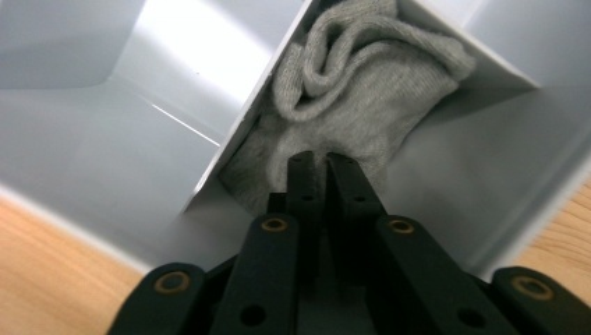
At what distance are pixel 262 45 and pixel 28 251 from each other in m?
0.15

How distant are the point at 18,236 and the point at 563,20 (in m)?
0.23

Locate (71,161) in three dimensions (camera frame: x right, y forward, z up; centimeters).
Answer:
(-5.4, 7.3, 0.1)

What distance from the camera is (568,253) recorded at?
0.481 feet

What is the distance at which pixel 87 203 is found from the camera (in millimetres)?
64

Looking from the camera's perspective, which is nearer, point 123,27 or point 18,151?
point 18,151

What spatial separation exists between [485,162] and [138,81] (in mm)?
129

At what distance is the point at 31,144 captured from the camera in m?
0.07

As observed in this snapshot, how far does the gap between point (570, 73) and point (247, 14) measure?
0.10m

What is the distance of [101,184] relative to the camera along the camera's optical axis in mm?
72

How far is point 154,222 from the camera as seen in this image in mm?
71

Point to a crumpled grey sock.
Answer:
(363,84)

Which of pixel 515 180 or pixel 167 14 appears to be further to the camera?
pixel 167 14

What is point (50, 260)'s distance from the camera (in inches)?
5.82

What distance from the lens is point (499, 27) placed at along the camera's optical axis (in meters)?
0.10

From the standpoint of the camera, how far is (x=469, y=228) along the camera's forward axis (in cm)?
7.1

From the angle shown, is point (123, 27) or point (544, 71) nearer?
point (544, 71)

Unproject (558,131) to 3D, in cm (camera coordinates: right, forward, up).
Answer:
(5.6, 6.4, 0.8)
